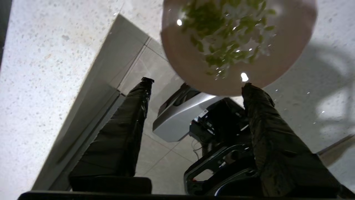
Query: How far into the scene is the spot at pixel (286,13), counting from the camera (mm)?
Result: Estimated at 175 millimeters.
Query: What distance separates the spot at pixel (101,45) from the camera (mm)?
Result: Close to 213 millimeters.
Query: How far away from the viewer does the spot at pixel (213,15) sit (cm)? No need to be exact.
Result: Maybe 18 centimeters.
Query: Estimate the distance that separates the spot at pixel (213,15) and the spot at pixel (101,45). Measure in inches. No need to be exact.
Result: Close to 5 inches.
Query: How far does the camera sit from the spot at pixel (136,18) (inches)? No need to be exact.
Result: 8 inches, roughly.
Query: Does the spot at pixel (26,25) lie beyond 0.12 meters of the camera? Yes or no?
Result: yes
